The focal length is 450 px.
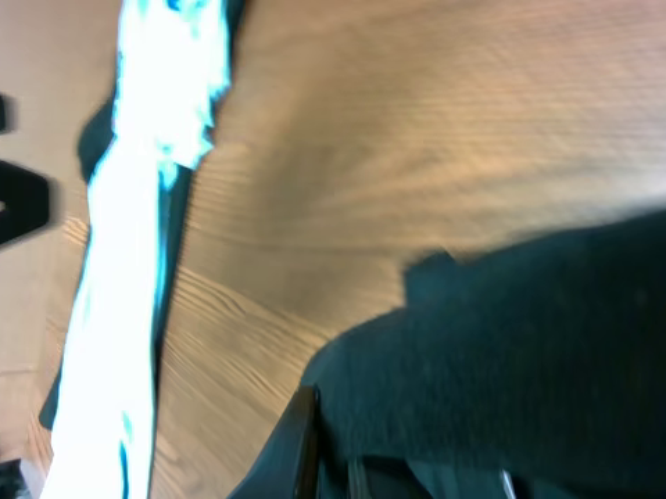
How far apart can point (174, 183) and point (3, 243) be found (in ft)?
1.096

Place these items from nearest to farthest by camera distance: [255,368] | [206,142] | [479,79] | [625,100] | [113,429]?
[625,100], [479,79], [255,368], [206,142], [113,429]

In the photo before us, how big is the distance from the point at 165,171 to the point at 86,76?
14.44 inches

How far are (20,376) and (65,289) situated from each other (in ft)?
0.633

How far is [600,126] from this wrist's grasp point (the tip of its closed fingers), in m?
0.180

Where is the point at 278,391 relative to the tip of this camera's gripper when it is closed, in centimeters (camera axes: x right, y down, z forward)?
(-3.8, 6.7, 22.6)

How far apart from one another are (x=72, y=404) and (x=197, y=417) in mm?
256

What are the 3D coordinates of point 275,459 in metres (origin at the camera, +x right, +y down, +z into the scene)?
(-0.008, 0.030, 0.063)

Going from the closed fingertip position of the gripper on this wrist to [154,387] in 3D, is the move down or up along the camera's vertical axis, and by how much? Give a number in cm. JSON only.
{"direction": "down", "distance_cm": 10.2}

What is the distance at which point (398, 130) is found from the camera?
0.273 metres

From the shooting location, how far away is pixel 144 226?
45.1cm

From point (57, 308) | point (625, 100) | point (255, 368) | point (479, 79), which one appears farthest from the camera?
point (57, 308)

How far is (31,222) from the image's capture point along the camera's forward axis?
0.420 feet

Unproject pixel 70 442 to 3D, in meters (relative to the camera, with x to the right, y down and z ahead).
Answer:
(-0.316, 0.233, 0.536)

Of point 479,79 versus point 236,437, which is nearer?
point 479,79

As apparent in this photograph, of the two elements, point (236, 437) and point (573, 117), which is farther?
point (236, 437)

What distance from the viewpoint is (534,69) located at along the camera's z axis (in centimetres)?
22.0

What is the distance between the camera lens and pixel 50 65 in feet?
2.137

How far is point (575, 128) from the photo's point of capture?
0.204 metres

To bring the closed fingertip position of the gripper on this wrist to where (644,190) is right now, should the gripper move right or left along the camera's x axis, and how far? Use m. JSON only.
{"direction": "right", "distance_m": 0.128}

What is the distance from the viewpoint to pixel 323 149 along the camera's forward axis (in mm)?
316

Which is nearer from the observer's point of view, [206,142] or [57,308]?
[206,142]

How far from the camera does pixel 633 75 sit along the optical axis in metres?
0.191

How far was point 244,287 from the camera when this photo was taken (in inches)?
14.27

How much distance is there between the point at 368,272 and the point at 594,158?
0.441ft

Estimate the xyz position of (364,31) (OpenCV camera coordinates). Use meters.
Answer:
(0.021, -0.148, 0.303)

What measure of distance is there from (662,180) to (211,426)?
349 millimetres
